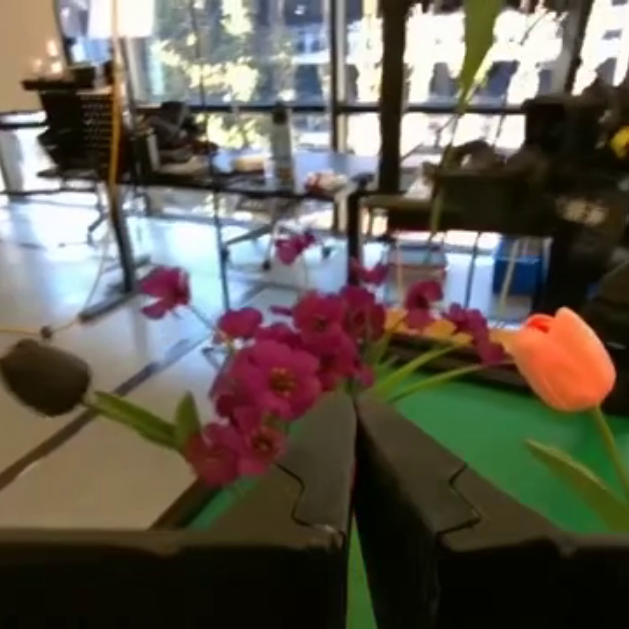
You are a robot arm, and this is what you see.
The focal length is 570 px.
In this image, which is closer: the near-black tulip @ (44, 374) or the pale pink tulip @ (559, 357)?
It looks like the pale pink tulip is nearer.

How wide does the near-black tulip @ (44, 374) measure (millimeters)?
Somewhere near 45 mm.

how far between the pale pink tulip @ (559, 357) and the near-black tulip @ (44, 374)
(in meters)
About 0.245 m apart.

